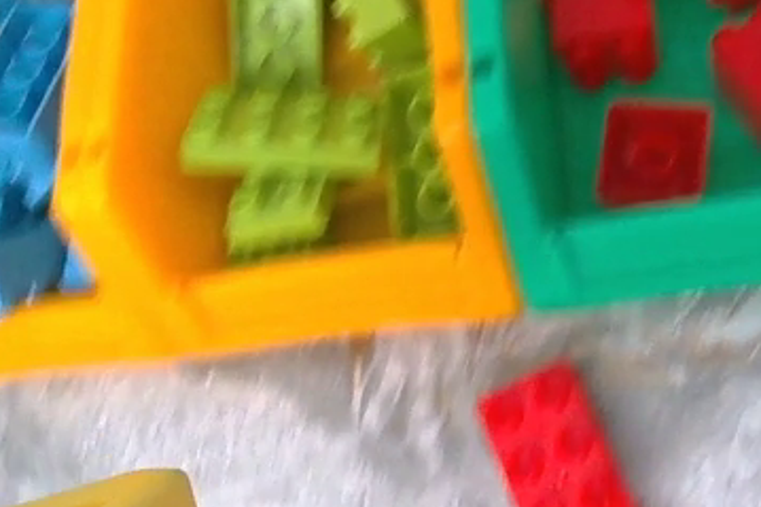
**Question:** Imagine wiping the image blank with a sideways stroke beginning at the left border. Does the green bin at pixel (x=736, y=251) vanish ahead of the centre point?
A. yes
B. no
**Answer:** B

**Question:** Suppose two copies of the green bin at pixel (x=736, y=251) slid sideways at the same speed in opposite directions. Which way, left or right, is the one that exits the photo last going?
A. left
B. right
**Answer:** A

